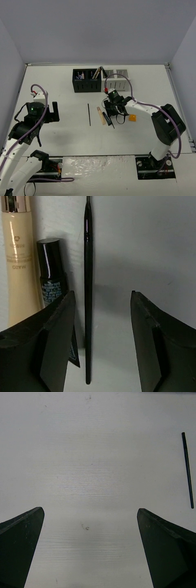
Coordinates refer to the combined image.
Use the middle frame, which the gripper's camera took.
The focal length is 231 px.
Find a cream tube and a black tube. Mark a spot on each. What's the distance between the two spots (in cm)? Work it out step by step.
Cream tube: at (19, 259), depth ≈ 15.0 cm
Black tube: at (51, 268), depth ≈ 15.2 cm
Offset in the image plane ≈ 2.2 cm
Depth offset = 15.2 - 15.0 = 0.2 cm
Straight-line distance = sqrt(offset in the image plane^2 + depth offset^2) = sqrt(2.2^2 + 0.2^2) = 2.2 cm
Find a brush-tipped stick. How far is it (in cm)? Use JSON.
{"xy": [88, 282], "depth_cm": 16.6}
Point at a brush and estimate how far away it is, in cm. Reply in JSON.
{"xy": [88, 259], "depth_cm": 15.9}
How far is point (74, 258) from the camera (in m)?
0.163
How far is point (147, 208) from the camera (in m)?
0.147
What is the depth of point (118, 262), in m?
0.161
